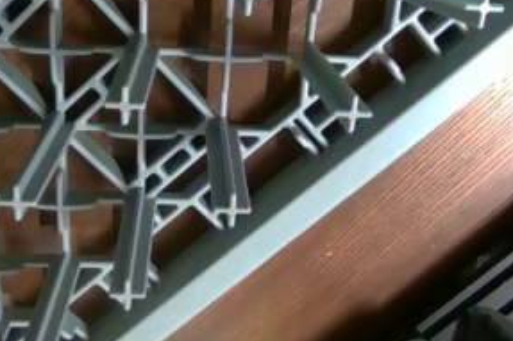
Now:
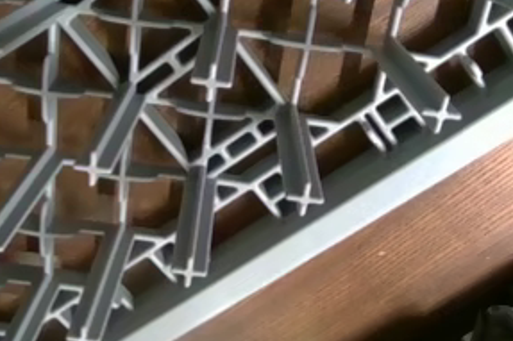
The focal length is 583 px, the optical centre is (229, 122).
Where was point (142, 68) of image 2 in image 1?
[68, 96]
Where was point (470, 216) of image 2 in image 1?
[411, 208]
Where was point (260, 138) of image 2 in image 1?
[193, 153]
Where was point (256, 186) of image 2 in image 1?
[196, 201]
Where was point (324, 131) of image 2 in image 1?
[256, 140]
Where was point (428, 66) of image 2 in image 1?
[347, 67]
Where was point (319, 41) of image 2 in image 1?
[239, 53]
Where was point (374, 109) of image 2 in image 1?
[302, 114]
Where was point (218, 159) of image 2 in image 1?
[155, 179]
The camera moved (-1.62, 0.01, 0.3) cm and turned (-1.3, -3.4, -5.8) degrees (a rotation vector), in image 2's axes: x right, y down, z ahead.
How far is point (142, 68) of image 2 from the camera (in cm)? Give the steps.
In image 1: (68, 96)
Lens distortion: small
Corrected for the turn = (68, 96) rotated by (1.3, 3.4, 5.8) degrees = (108, 69)
Disparity in x = 108 − 142 = -34 px
Pixels from centre = 108 − 229 = -121 px
Depth = (focal length × move right − pixels from centre × move ahead) / disparity = (583 × (-1.62) − (-121) × 0.3) / (-34) = (-944.46 − (-36.3)) / (-34) = -908.16 / (-34) = 26.7 cm
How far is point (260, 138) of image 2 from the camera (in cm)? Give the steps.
In image 1: (193, 153)
Lens distortion: small
Corrected for the turn = (193, 153) rotated by (1.3, 3.4, 5.8) degrees = (225, 138)
Disparity in x = 225 − 260 = -35 px
Pixels from centre = 225 − 229 = -4 px
Depth = (focal length × move right − pixels from centre × move ahead) / disparity = (583 × (-1.62) − (-4) × 0.3) / (-35) = (-944.46 − (-1.2)) / (-35) = -943.26 / (-35) = 27.0 cm
